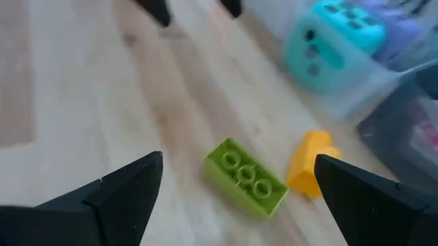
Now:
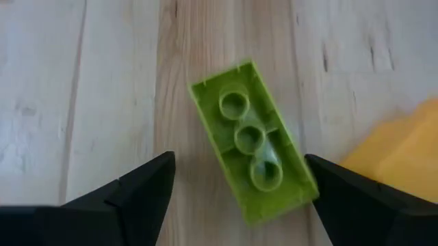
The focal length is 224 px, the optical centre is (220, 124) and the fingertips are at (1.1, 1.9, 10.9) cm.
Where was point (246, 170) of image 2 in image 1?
[249, 191]
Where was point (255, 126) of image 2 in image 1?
[245, 168]
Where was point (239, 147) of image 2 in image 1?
[241, 181]
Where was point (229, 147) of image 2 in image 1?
[237, 182]
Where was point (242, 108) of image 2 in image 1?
[234, 161]
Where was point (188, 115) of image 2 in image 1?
[197, 180]
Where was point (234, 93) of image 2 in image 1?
[227, 155]
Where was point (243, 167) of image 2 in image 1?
[247, 191]
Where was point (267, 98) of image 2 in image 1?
[244, 152]
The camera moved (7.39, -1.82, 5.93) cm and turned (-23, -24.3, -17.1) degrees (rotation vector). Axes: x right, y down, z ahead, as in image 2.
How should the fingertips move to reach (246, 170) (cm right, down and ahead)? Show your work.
In image 1: (249, 191)
Lens distortion: small
With the camera's turn undone = (249, 191) rotated by (23, 24.3, 17.1) degrees = (343, 123)
Parallax in x = 343 - 246 = 97 px
Pixels from centre = 343 - 220 = 123 px
Depth = (focal length · move right - pixels from centre · move ahead) / parallax = (224 · 7.39 - 123 · 5.93) / 97 = (1655.36 - 729.39) / 97 = 925.97 / 97 = 9.5 cm
Right of the camera = (x - centre x) · depth / focal length = (246 - 220) · 9.5 / 224 = 1.1 cm
Down from the camera = (y - centre y) · depth / focal length = (170 - 124) · 9.5 / 224 = 2.0 cm
From the fingertips = (right, down, depth) - fingertips = (1.1, 2.0, 9.5) - (1.1, 1.9, 10.9) = (0.0, 0.1, -1.4) cm
Between the fingers? yes
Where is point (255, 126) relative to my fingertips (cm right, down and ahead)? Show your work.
In image 1: (245, 168)
Lens distortion: small
With the camera's turn undone = (245, 168) rotated by (23, 24.3, 17.1) degrees = (350, 99)
Parallax in x = 350 - 255 = 95 px
Pixels from centre = 350 - 220 = 130 px
Depth = (focal length · move right - pixels from centre · move ahead) / parallax = (224 · 7.39 - 130 · 5.93) / 95 = (1655.36 - 770.9) / 95 = 884.46 / 95 = 9.3 cm
Right of the camera = (x - centre x) · depth / focal length = (255 - 220) · 9.3 / 224 = 1.5 cm
Down from the camera = (y - centre y) · depth / focal length = (126 - 124) · 9.3 / 224 = 0.1 cm
From the fingertips = (right, down, depth) - fingertips = (1.5, 0.1, 9.3) - (1.1, 1.9, 10.9) = (0.4, -1.8, -1.6) cm
Between the fingers? no
